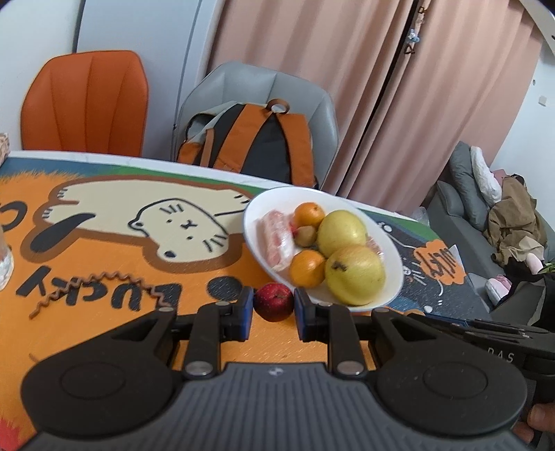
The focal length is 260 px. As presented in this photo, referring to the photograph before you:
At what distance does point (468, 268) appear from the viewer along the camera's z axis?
138.1 centimetres

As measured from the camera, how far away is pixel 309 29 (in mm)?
1061

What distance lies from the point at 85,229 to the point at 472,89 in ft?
7.348

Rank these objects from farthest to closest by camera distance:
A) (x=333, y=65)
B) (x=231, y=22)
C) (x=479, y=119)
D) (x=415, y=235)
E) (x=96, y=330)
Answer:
(x=479, y=119) > (x=333, y=65) > (x=231, y=22) > (x=415, y=235) > (x=96, y=330)

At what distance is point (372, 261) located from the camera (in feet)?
0.770

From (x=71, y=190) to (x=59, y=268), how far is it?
0.149 metres

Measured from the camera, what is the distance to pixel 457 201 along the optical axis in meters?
1.670

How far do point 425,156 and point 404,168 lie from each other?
20.9 centimetres

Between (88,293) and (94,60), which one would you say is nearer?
(88,293)

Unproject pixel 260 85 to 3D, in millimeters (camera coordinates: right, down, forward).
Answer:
(-44, -459, 726)

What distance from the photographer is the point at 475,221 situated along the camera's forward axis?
1.576 metres

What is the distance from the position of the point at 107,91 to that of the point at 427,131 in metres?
1.871

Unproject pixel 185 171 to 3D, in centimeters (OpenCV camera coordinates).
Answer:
(-14.8, -9.9, 40.1)

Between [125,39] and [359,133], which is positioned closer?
[125,39]

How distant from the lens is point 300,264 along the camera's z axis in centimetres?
25.9

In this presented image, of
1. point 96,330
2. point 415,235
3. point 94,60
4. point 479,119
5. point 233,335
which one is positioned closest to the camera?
point 233,335

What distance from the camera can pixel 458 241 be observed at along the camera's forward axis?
1518mm

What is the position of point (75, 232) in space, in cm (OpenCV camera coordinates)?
(-23.4, 0.2, 23.8)

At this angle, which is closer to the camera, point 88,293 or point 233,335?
point 233,335

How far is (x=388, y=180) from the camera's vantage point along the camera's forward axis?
5.744 feet

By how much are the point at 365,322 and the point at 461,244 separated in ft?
6.234

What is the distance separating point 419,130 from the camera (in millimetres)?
1483

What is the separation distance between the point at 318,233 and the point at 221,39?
129.6cm
